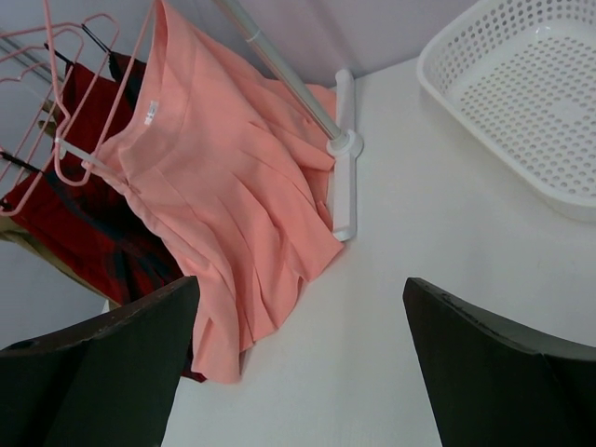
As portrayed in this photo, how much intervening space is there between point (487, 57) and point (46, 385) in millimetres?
637

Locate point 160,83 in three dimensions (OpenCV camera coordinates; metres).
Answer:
(-0.191, -0.188, 0.503)

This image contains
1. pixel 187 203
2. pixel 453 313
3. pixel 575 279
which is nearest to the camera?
pixel 453 313

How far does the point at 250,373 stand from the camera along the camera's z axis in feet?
1.772

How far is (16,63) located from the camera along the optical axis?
2.454 feet

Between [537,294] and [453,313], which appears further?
[537,294]

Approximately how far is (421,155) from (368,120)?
0.425ft

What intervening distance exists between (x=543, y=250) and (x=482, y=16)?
0.341 metres

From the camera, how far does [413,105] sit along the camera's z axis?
0.586 m

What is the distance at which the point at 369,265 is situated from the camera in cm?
51.0

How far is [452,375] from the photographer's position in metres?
0.103

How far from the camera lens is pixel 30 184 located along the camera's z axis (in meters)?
0.530

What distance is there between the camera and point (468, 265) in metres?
0.439

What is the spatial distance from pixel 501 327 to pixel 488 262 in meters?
0.381

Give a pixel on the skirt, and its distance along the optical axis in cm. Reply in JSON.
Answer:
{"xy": [223, 205], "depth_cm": 51.9}

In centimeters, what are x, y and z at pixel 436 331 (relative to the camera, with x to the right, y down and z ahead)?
(4.3, 3.4, 11.4)

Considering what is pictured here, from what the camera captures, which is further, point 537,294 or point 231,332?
point 231,332

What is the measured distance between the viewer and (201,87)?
0.518m
